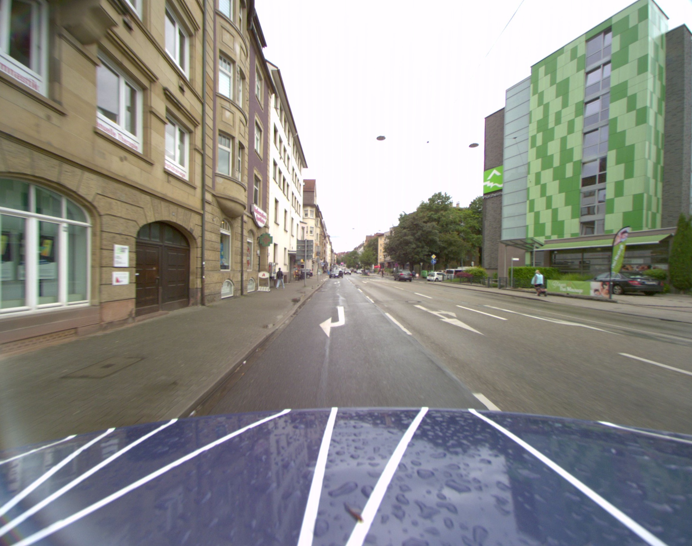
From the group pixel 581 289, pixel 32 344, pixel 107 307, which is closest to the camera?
pixel 32 344

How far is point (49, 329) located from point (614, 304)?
21.2 metres

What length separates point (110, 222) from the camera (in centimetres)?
580

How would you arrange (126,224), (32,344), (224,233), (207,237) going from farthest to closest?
(224,233)
(207,237)
(126,224)
(32,344)

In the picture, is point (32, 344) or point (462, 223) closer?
point (32, 344)

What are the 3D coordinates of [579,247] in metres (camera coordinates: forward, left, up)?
(21.20, -17.71, 1.92)

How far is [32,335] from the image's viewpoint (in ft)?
14.0

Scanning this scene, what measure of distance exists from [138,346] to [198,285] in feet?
15.0

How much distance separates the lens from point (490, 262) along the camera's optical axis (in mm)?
34219

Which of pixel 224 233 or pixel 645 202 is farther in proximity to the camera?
pixel 645 202

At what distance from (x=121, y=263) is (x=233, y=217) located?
624cm

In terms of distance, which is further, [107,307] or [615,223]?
[615,223]

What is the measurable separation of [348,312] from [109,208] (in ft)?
25.0

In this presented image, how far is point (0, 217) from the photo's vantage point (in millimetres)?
4270

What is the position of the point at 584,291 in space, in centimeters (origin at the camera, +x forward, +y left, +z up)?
(1586, -1358, -107)

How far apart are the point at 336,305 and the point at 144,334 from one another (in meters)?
7.40

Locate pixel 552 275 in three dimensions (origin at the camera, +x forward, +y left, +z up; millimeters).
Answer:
(23275, -17327, -210)

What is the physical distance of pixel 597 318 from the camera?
9.75 m

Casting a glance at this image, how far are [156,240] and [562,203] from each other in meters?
32.0

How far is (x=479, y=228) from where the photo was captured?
68816 millimetres

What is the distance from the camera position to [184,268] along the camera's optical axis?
30.0 feet

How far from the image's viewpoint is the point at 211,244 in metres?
10.5

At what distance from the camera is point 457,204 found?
76.7 m
